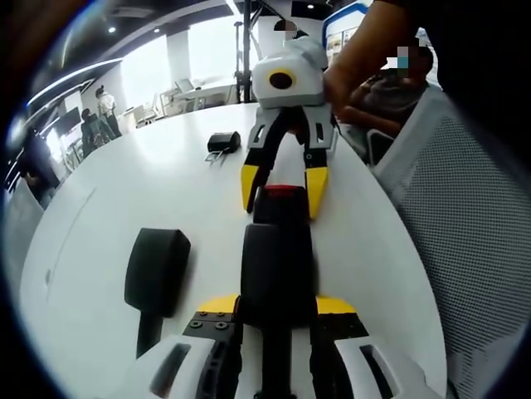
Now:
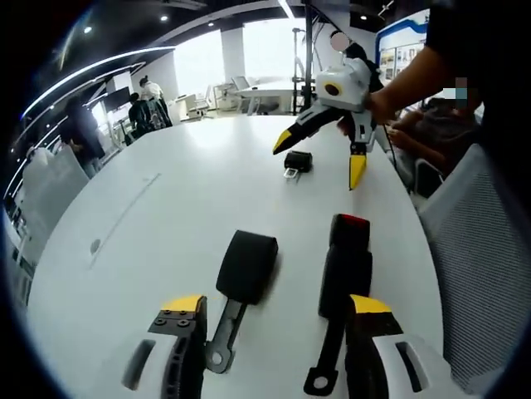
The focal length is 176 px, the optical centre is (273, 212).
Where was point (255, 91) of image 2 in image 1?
[199, 92]
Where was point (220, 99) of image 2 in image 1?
[167, 106]
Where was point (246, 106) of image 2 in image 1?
[190, 109]
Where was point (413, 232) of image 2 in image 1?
[372, 196]
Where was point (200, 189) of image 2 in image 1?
[125, 194]
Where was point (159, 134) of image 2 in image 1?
[101, 149]
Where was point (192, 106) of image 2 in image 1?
[140, 118]
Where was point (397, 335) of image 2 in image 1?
on the gripper
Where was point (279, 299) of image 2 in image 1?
[197, 307]
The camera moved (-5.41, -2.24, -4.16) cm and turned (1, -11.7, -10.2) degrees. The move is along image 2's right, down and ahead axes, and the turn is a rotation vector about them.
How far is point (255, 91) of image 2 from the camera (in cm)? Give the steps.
Same point in image 1: (199, 92)
Lens distortion: too large to triangulate
Estimated depth ≈ 150.4 cm
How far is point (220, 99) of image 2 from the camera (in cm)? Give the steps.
Same point in image 1: (167, 106)
Lens distortion: too large to triangulate
Estimated depth ≈ 306.7 cm
